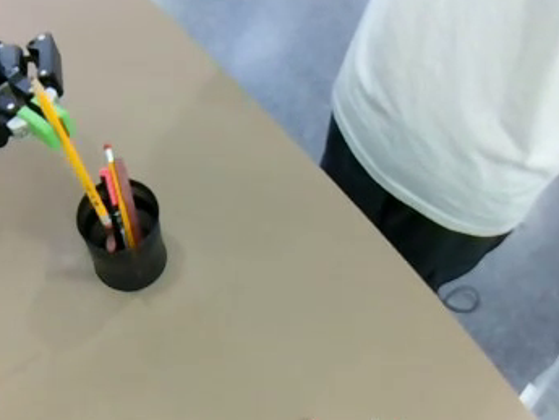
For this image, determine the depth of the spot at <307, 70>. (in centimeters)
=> about 209.8 cm
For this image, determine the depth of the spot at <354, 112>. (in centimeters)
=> about 85.3 cm
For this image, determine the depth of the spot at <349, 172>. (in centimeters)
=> about 95.3 cm
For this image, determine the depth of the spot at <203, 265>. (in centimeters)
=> about 64.0 cm
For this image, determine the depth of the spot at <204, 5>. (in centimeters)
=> about 223.6 cm
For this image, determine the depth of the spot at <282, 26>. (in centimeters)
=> about 221.0 cm
